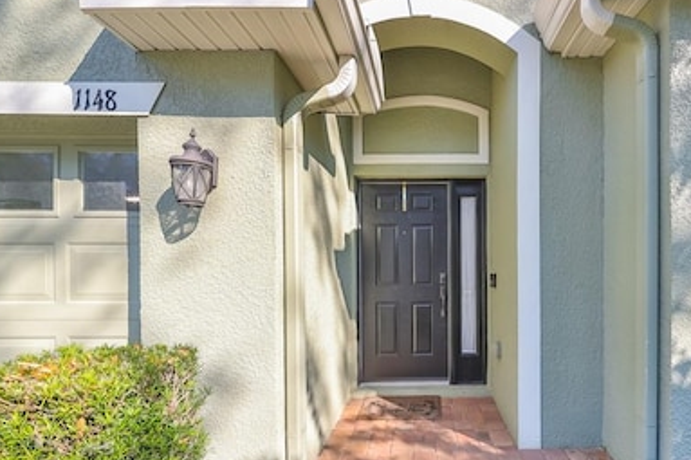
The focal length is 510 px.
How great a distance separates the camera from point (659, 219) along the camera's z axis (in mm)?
2542

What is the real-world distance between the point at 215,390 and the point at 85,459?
1.04 metres

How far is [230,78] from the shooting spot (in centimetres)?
308

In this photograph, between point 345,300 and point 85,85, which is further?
point 345,300

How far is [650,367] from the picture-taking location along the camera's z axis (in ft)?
8.23

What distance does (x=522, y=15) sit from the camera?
3596mm

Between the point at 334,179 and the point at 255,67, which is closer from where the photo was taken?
the point at 255,67

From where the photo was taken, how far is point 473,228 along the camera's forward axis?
16.4 feet

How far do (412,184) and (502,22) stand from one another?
75.7 inches

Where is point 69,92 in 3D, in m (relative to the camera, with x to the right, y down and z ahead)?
(-1.49, -0.75, 3.24)

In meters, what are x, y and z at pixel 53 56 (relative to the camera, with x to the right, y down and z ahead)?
(-1.59, -0.95, 3.29)

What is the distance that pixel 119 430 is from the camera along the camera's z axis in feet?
6.74

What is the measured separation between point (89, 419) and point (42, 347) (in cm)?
177

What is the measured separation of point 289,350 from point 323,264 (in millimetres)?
1057

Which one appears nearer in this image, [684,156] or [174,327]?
[684,156]

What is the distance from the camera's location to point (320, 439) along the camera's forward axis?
12.2ft

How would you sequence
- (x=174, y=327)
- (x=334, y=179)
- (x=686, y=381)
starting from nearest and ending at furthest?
(x=686, y=381)
(x=174, y=327)
(x=334, y=179)

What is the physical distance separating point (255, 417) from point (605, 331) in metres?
2.38

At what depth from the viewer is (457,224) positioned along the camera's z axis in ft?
16.5

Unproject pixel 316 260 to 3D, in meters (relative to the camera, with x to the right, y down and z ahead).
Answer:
(-0.18, 0.24, 3.83)

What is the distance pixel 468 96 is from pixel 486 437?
313cm

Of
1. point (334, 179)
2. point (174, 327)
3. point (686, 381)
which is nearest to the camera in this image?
point (686, 381)

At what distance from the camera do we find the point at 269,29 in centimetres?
281
